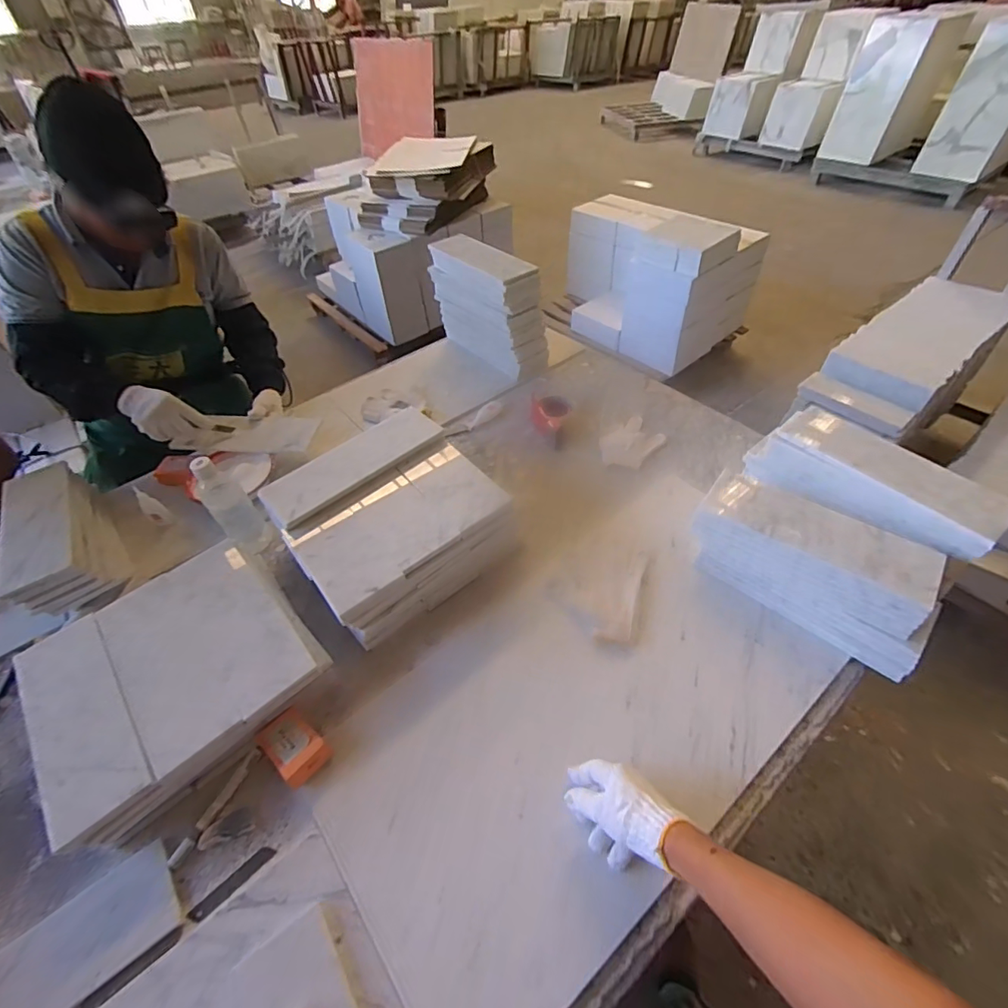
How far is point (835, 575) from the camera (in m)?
0.683
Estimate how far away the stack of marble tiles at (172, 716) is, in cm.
70.2
